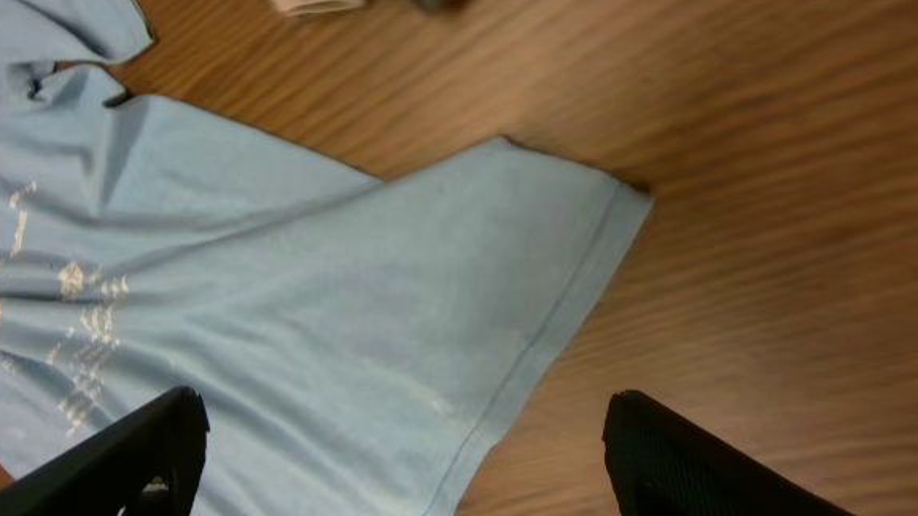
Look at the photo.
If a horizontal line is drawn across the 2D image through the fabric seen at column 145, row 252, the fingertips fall below it.
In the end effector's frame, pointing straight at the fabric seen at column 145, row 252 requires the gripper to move down.
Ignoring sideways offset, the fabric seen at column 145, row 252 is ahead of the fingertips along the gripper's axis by 0.22 m.
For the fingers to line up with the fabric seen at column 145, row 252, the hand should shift 0.17 m to the left.
